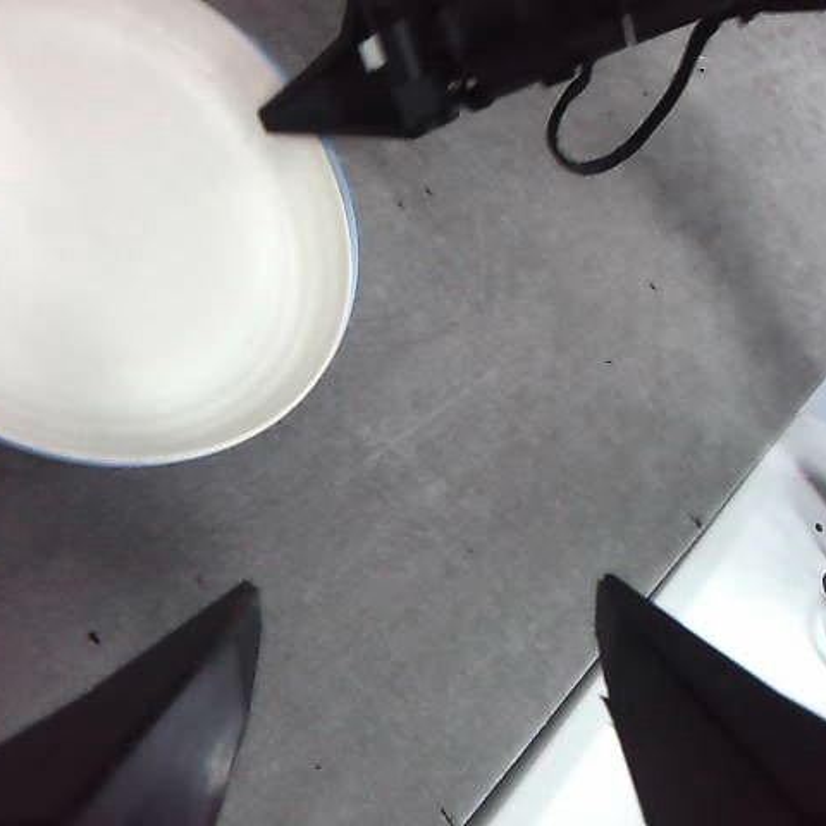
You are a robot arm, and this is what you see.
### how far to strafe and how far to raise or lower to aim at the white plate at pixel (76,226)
left by 128 millimeters, then up by 36 millimeters

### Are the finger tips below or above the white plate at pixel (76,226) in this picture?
below

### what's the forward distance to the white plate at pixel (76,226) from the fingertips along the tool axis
181 millimeters

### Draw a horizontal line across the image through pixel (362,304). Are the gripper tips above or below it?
below

